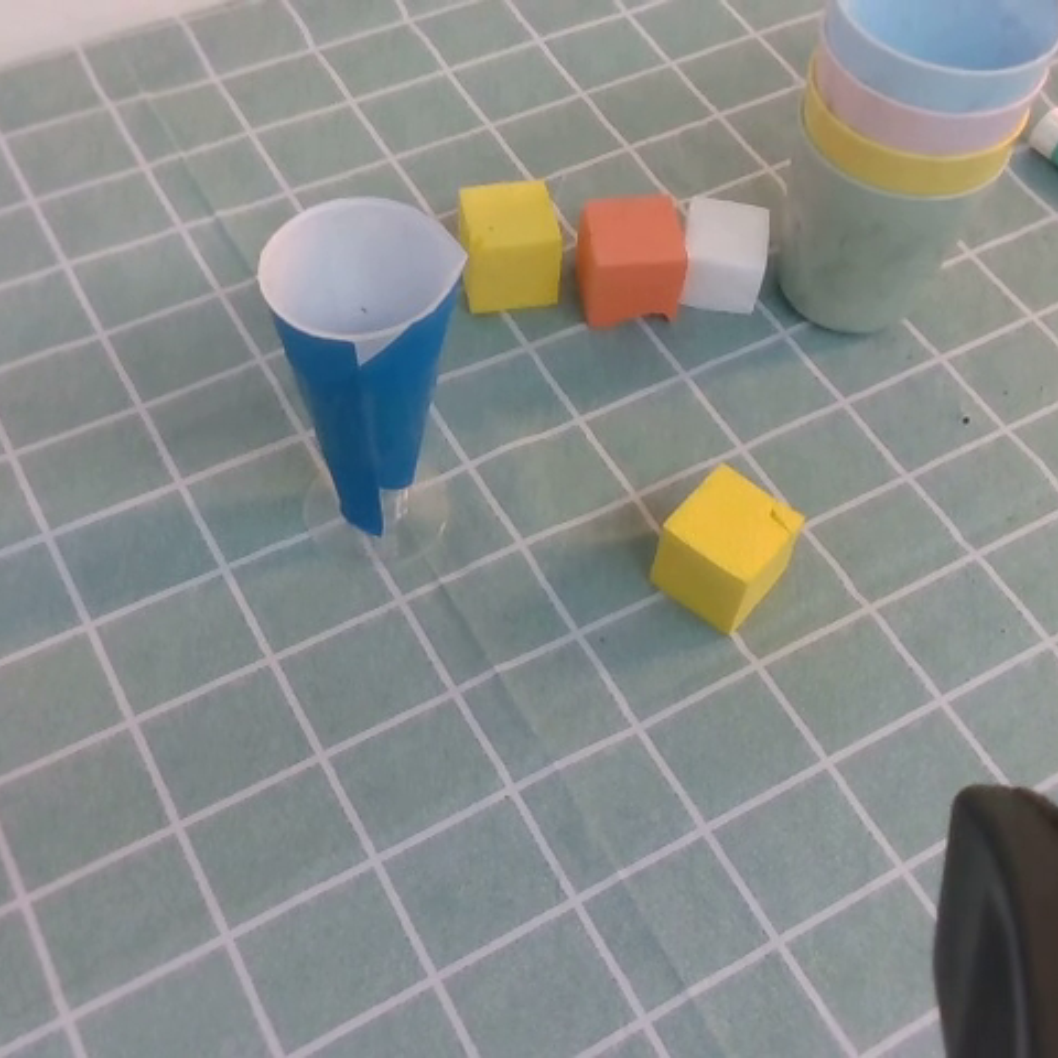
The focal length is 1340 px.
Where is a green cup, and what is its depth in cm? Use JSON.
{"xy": [865, 247], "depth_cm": 49.5}
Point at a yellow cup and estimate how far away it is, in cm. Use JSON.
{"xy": [880, 166], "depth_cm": 46.0}
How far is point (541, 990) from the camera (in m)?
0.401
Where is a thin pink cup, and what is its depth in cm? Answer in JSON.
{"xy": [915, 131], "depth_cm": 44.4}
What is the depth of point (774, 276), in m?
0.560
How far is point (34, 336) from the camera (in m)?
0.524
